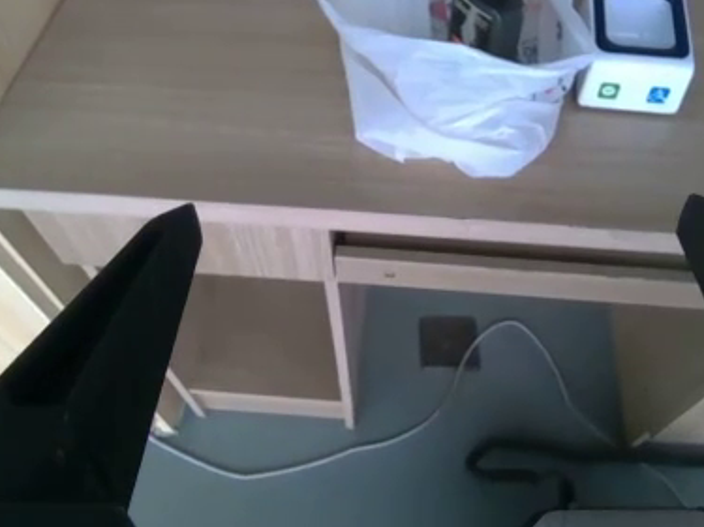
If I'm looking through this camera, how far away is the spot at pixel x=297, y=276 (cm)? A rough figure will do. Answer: The spot at pixel x=297, y=276 is at a depth of 63 cm.
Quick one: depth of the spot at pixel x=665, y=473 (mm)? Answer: The camera is separated from the spot at pixel x=665, y=473 by 1055 mm.
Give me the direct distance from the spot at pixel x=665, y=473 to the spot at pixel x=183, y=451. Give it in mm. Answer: The estimated distance from the spot at pixel x=183, y=451 to the spot at pixel x=665, y=473 is 822 mm.
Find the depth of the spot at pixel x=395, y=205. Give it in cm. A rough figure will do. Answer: Measured from the camera, the spot at pixel x=395, y=205 is 51 cm away.
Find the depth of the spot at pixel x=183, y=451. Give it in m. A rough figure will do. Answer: The camera sees the spot at pixel x=183, y=451 at a depth of 1.10 m.
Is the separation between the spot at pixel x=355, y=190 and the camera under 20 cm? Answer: No
